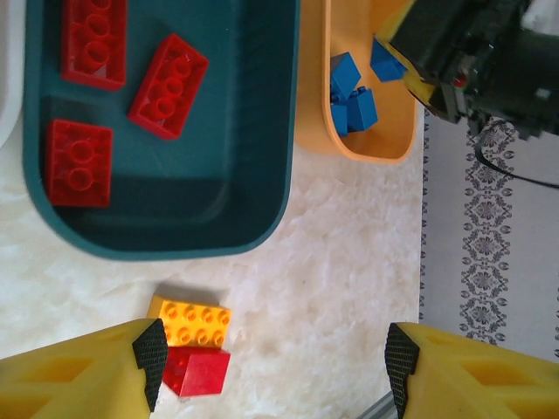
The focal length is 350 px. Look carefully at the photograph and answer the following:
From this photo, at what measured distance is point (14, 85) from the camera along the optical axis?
0.144m

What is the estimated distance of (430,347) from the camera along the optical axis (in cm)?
7.4

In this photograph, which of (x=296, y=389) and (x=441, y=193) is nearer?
(x=296, y=389)

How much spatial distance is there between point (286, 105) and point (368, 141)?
189 mm

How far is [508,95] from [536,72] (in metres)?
0.019

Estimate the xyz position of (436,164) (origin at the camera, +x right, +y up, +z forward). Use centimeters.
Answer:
(29.6, 8.7, 62.3)

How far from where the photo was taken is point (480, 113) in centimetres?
26.5

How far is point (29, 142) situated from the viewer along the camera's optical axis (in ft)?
0.485

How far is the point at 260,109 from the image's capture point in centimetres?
27.6

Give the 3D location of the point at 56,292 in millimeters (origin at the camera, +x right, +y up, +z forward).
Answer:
(-138, -51, 215)

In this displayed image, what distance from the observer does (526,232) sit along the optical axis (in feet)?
1.729

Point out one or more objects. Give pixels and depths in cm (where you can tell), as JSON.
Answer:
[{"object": "yellow-orange lego", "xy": [190, 321], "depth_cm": 25.8}, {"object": "white container", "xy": [7, 78]}]

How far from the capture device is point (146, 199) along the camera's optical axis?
248 millimetres

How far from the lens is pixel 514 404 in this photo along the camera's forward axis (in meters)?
0.057

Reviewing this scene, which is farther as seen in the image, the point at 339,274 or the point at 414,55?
the point at 339,274

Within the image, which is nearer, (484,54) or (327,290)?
(484,54)

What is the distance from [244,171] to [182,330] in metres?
0.133

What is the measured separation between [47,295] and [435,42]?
306 millimetres
